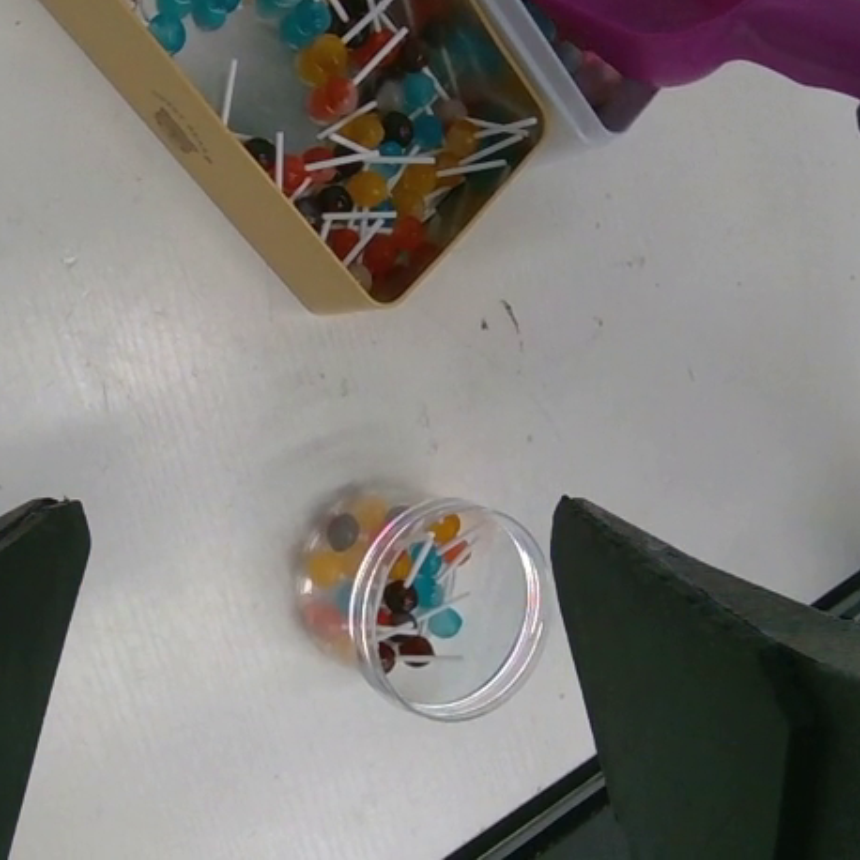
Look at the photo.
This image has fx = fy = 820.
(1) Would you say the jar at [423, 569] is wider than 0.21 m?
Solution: No
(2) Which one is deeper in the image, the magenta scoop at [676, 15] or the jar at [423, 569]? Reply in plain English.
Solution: The farther one is the jar.
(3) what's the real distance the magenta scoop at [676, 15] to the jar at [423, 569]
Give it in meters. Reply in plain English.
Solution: roughly 0.230 m
